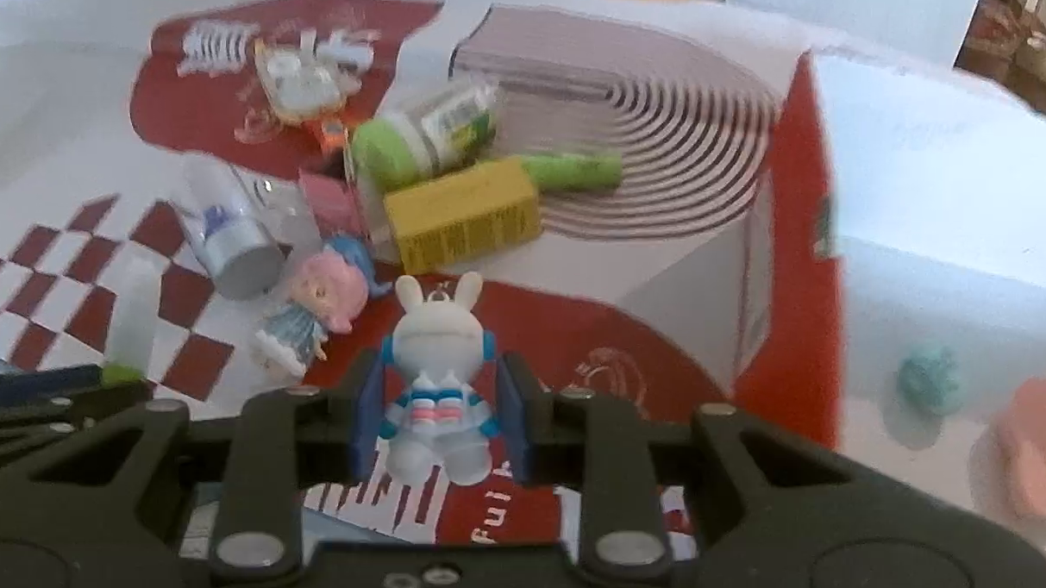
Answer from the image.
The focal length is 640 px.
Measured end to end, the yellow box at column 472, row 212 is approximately 72 millimetres.
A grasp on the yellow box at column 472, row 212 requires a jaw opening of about 42 millimetres.
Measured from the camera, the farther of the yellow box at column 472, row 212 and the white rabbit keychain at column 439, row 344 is the yellow box.
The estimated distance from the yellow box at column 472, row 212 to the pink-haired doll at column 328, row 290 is 76 millimetres.
